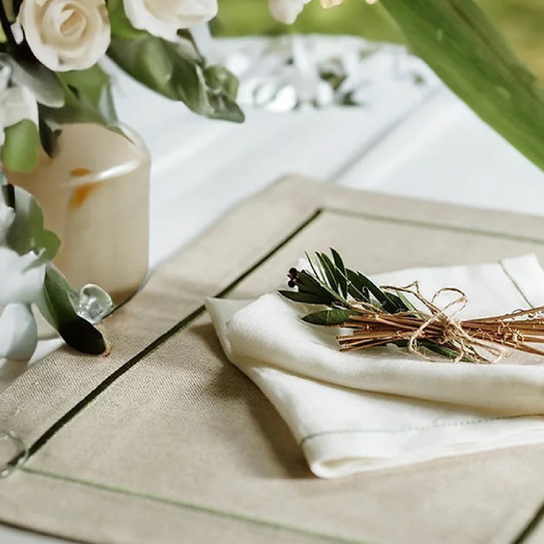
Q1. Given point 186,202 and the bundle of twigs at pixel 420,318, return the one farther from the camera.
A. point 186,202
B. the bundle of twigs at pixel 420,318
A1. A. point 186,202

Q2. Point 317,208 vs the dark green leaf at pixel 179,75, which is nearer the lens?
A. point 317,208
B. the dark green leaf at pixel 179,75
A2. B. the dark green leaf at pixel 179,75

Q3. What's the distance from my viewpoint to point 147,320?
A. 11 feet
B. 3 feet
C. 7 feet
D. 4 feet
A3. D. 4 feet

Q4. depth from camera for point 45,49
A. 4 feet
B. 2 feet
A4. A. 4 feet

